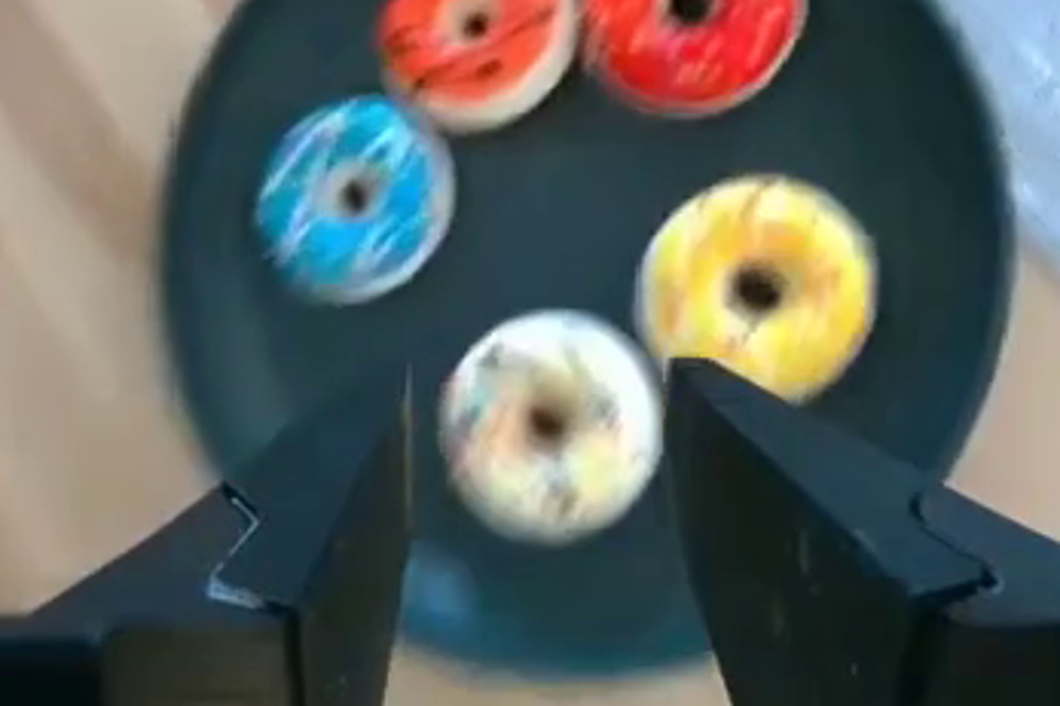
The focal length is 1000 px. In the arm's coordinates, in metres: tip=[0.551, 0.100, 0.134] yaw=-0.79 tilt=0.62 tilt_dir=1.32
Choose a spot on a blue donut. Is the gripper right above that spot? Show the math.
Blue donut: at (352, 206)
Spot straight below the gripper: (710, 415)
Error right in the picture ≈ -0.080 m
Error up in the picture ≈ 0.050 m
Picture right, in the arm's axes = (cos(yaw), sin(yaw)) = (cos(-0.79), sin(-0.79)) = (0.704, -0.710)
Picture up, in the arm's axes = (-sin(yaw), cos(yaw)) = (0.710, 0.704)
Move = error right × picture right + error up × picture up = -0.080 × (0.704, -0.710) + 0.050 × (0.710, 0.704) = (-0.021, 0.092) m
New position = tip + move = (0.551, 0.100) + (-0.021, 0.092) = (0.530, 0.192) m
Distance to move = √((-0.021)² + 0.092²) = 0.094 m
Lined up (within 0.02 m)? 0.094 ≥ 0.02, so no
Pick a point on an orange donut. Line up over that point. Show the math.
Orange donut: at (478, 19)
Spot straight below the gripper: (710, 415)
Error right in the picture ≈ -0.049 m
Error up in the picture ≈ 0.095 m
Picture right, in the arm's axes = (cos(yaw), sin(yaw)) = (cos(-0.79), sin(-0.79)) = (0.704, -0.710)
Picture up, in the arm's axes = (-sin(yaw), cos(yaw)) = (0.710, 0.704)
Move = error right × picture right + error up × picture up = -0.049 × (0.704, -0.710) + 0.095 × (0.710, 0.704) = (0.033, 0.102) m
New position = tip + move = (0.551, 0.100) + (0.033, 0.102) = (0.584, 0.202) m
Distance to move = √(0.033² + 0.102²) = 0.107 m
Lined up before the move (within 0.02 m)? 0.107 ≥ 0.02, so no
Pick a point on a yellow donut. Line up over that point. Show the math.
Yellow donut: at (756, 285)
Spot straight below the gripper: (710, 415)
Error right in the picture ≈ 0.013 m
Error up in the picture ≈ 0.028 m
Picture right, in the arm's axes = (cos(yaw), sin(yaw)) = (cos(-0.79), sin(-0.79)) = (0.704, -0.710)
Picture up, in the arm's axes = (-sin(yaw), cos(yaw)) = (0.710, 0.704)
Move = error right × picture right + error up × picture up = 0.013 × (0.704, -0.710) + 0.028 × (0.710, 0.704) = (0.029, 0.010) m
New position = tip + move = (0.551, 0.100) + (0.029, 0.010) = (0.580, 0.110) m
Distance to move = √(0.029² + 0.010²) = 0.031 m
Lined up before the move (within 0.02 m)? 0.031 ≥ 0.02, so no
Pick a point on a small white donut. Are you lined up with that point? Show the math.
Small white donut: at (554, 429)
Spot straight below the gripper: (710, 415)
Error right in the picture ≈ -0.032 m
Error up in the picture ≈ -0.004 m
Picture right, in the arm's axes = (cos(yaw), sin(yaw)) = (cos(-0.79), sin(-0.79)) = (0.704, -0.710)
Picture up, in the arm's axes = (-sin(yaw), cos(yaw)) = (0.710, 0.704)
Move = error right × picture right + error up × picture up = -0.032 × (0.704, -0.710) + (-0.004) × (0.710, 0.704) = (-0.025, 0.020) m
New position = tip + move = (0.551, 0.100) + (-0.025, 0.020) = (0.526, 0.120) m
Distance to move = √((-0.025)² + 0.020²) = 0.032 m
Lined up (within 0.02 m)? 0.032 ≥ 0.02, so no
